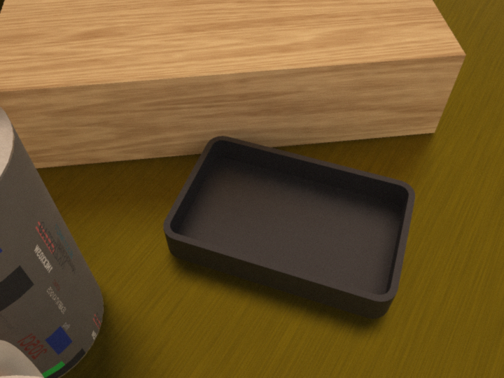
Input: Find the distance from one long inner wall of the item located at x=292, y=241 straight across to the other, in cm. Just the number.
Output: 6.7
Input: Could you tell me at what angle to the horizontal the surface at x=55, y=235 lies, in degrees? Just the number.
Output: 90
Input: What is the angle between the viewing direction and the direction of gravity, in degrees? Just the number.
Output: 38
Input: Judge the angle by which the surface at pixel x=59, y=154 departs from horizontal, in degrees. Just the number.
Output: 90
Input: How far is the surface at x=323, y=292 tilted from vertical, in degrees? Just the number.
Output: 0
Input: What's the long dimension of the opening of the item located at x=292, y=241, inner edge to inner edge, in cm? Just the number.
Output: 11.1
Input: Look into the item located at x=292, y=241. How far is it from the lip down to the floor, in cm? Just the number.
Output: 1.5
